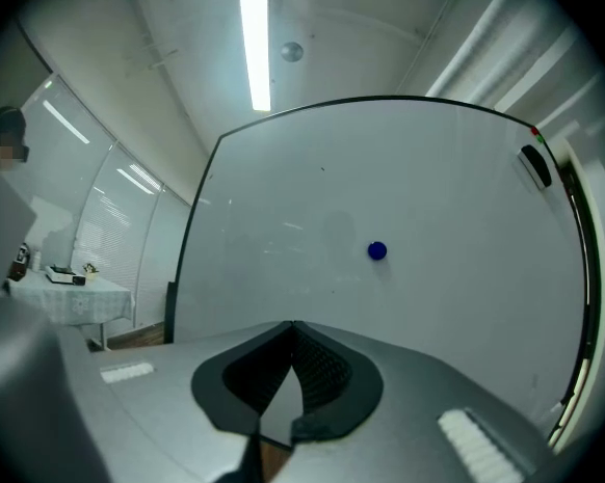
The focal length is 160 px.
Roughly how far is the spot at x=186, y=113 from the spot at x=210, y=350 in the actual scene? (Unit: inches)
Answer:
143.9 in
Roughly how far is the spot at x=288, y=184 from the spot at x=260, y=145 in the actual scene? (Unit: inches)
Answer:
7.6 in
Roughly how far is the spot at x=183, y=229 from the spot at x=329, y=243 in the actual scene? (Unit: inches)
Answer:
136.1 in
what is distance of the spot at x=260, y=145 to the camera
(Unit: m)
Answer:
0.415 m
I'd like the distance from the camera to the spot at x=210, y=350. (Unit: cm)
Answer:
5.9 cm
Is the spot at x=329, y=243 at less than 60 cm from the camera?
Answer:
yes
